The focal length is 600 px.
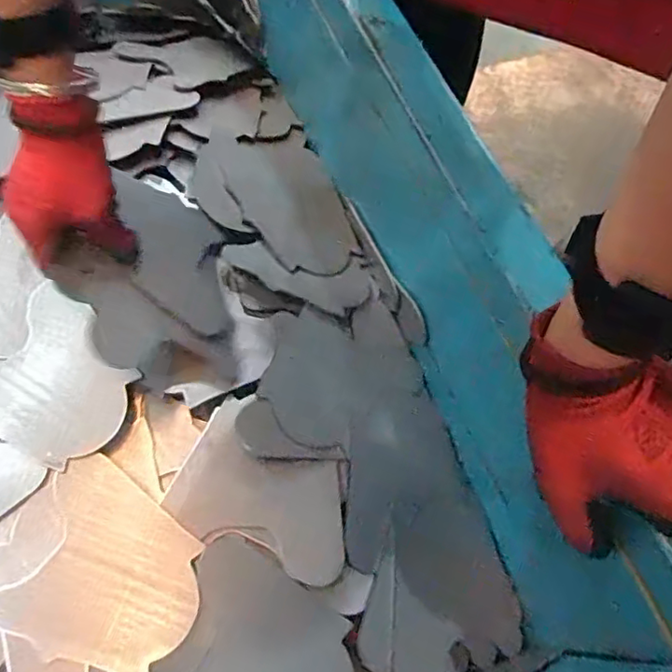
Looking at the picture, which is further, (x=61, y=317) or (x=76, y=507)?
(x=61, y=317)

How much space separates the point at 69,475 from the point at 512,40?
0.873 m

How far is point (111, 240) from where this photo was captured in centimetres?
44.0

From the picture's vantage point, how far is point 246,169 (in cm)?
61.8

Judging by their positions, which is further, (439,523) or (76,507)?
(439,523)

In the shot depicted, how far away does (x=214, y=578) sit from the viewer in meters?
0.427

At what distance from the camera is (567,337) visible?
1.030ft

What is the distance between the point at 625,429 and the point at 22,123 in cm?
40.2

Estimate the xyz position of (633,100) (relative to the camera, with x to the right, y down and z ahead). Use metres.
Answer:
(0.418, -0.332, 0.871)

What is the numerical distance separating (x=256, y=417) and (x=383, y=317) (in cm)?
16.3

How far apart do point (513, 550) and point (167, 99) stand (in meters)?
0.558

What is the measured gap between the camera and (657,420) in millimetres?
291

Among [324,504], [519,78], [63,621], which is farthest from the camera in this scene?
[519,78]

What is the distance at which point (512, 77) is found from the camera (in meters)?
0.882

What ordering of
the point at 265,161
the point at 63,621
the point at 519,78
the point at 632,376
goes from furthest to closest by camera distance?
the point at 519,78
the point at 265,161
the point at 63,621
the point at 632,376

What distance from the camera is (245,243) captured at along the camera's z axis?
0.544m

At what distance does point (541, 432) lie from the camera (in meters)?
0.318

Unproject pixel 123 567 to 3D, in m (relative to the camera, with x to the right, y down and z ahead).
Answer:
(-0.152, 0.165, 0.421)

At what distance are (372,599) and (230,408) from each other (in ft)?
0.604

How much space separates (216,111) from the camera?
2.145ft

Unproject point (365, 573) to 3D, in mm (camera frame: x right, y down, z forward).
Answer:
(22, 181, 456)

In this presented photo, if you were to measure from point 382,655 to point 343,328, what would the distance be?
0.266 meters
